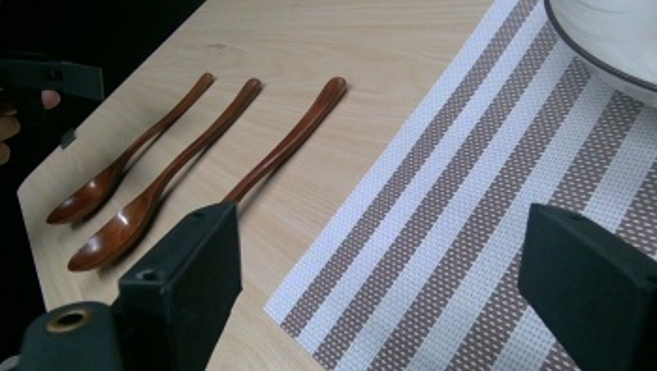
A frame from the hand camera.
pixel (496, 324) distance to camera	12.5 cm.
distance from camera to pixel (575, 63)	17.2 cm.
farther one between pixel (618, 368) and pixel (654, 17)	Pixel (654, 17).
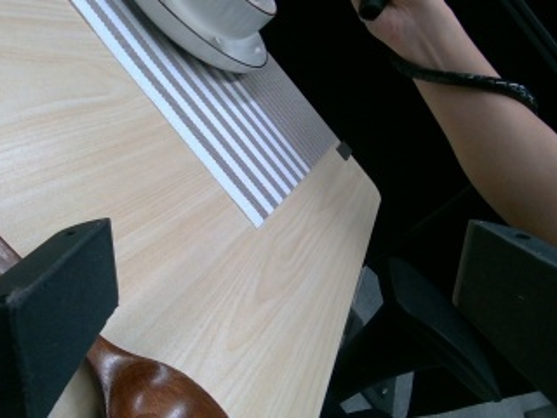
pixel (67, 98) distance to camera	20.5 cm.
distance from camera to pixel (173, 53)	32.2 cm.
farther one between pixel (524, 258) and pixel (489, 49)	Pixel (489, 49).
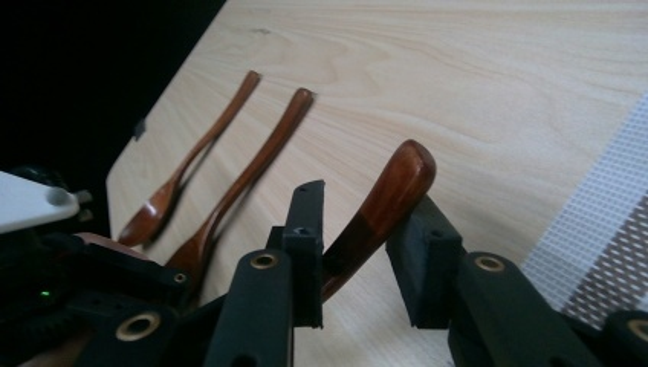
pixel (590, 220) distance to camera	9.4 cm.
distance from camera to pixel (260, 37)	32.3 cm.
farther one between pixel (181, 283) and pixel (349, 240)	Pixel (181, 283).
